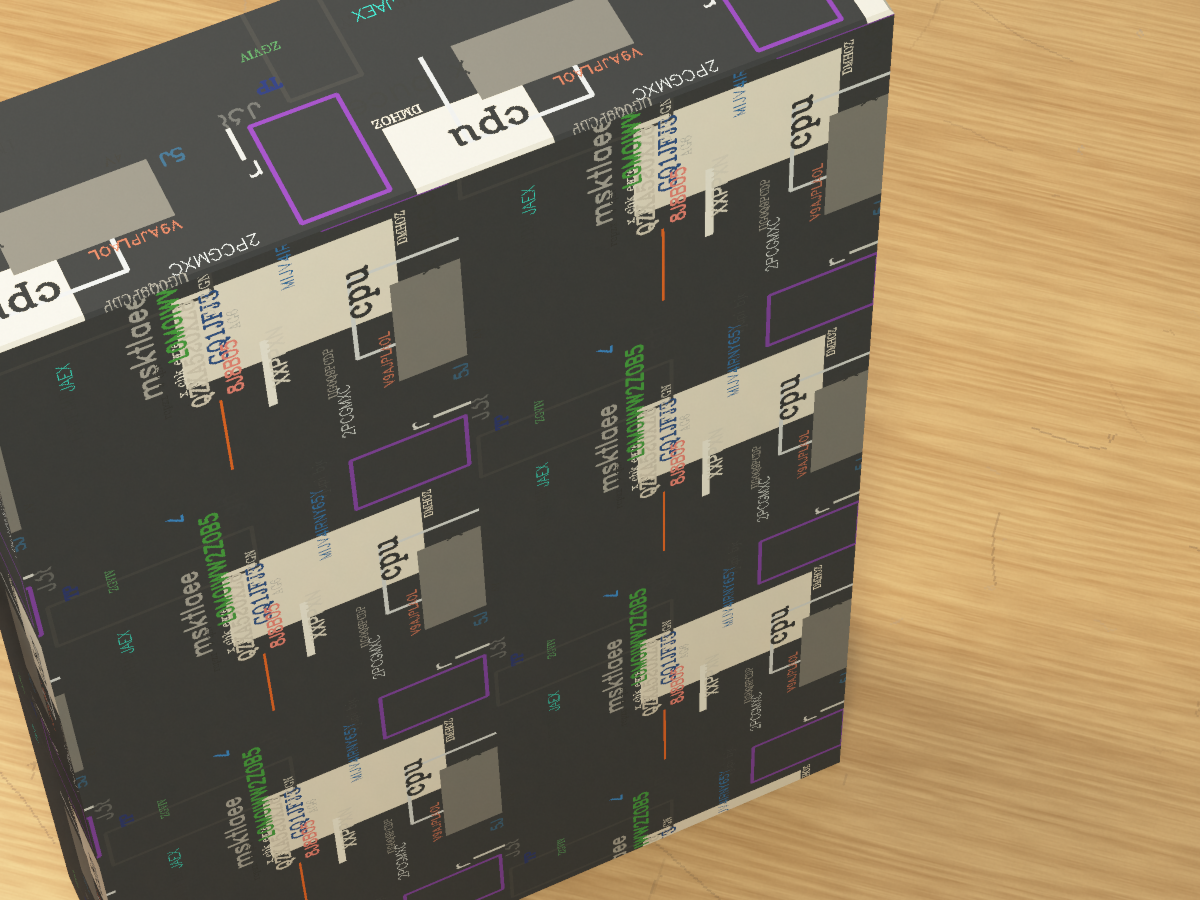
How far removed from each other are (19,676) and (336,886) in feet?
0.327

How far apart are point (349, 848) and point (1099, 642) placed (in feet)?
0.727

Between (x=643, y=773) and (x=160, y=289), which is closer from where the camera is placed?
(x=160, y=289)

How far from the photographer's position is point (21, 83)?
112.8 centimetres

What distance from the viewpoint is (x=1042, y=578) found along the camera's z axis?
3.367ft

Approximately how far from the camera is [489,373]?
78.3 cm

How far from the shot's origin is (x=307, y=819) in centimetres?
89.3

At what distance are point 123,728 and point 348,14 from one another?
17.3cm

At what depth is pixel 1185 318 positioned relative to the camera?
1.074 metres

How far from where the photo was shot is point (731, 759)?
0.966 metres

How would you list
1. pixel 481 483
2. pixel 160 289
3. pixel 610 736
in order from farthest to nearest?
1. pixel 610 736
2. pixel 481 483
3. pixel 160 289

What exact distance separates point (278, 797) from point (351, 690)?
0.039 m

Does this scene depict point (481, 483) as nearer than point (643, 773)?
Yes

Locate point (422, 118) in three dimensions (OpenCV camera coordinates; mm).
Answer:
(-34, -64, 735)

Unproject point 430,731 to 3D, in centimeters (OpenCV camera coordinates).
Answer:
(-3.9, 6.5, 88.7)

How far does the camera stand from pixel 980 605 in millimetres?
1022

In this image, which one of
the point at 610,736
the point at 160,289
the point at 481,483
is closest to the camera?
the point at 160,289

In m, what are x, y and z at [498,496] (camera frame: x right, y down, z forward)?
(-0.022, 0.010, 0.821)

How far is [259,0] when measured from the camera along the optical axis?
1144 millimetres

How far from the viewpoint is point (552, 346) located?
2.578ft

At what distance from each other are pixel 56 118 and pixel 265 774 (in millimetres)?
193

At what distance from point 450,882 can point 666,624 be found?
0.100 meters
